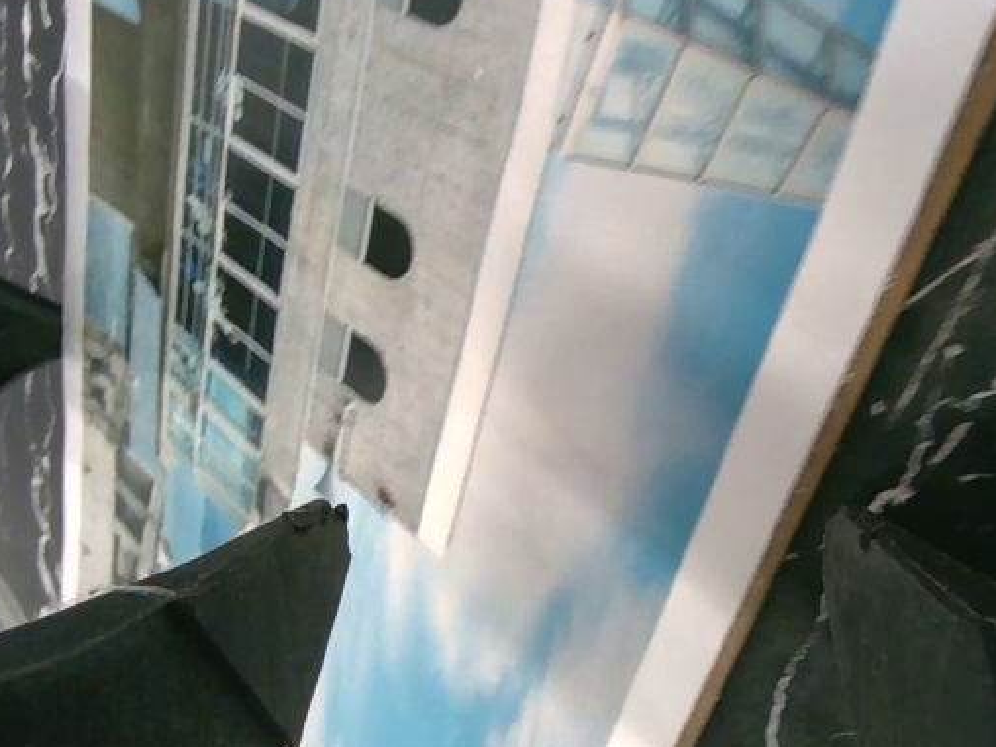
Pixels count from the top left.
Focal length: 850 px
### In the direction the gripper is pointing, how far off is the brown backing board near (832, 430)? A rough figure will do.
I'd say 12 millimetres.

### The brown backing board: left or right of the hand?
I'm going with right.

